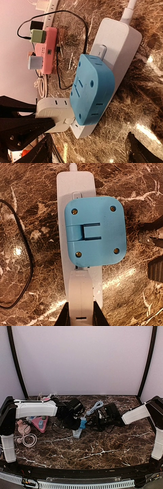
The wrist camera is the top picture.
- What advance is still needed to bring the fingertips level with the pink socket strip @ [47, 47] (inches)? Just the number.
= 10.9
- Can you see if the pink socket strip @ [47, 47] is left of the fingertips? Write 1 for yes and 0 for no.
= 1
